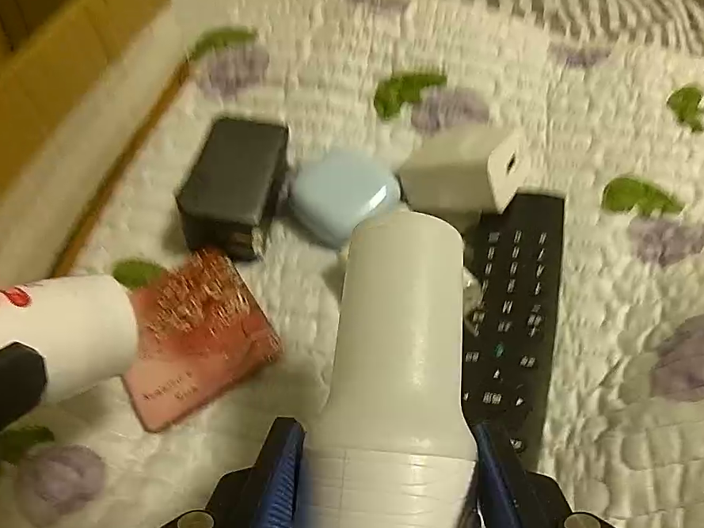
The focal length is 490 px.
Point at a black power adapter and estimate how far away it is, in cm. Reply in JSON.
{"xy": [231, 184], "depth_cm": 21.4}
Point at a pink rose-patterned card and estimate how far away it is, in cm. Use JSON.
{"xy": [199, 343], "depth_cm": 20.2}
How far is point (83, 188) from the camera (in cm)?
20.3
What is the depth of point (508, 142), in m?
0.219
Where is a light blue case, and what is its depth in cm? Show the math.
Pixel: (340, 202)
Edges: (299, 222), (382, 160)
Apparent size = √((382 - 299)² + (222 - 160)²) = 104 px
Physical size ≈ 5.3 cm
Distance from the camera = focal length × physical size / apparent size = 490 × 5.3 / 104 = 25.0 cm
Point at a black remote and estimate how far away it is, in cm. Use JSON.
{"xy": [515, 310], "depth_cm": 19.8}
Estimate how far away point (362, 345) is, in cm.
11.3
